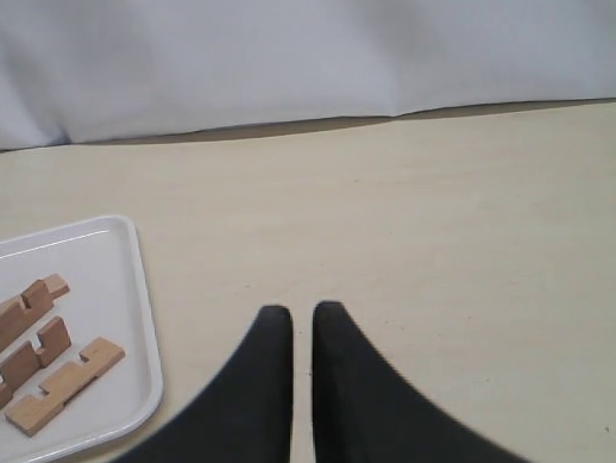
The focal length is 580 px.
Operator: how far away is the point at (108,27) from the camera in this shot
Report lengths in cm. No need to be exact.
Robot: 59 centimeters
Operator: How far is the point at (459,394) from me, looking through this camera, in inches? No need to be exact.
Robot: 14 inches
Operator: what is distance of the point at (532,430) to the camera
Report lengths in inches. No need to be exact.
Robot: 13 inches
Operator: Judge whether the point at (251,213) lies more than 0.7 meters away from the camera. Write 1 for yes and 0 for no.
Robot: 0
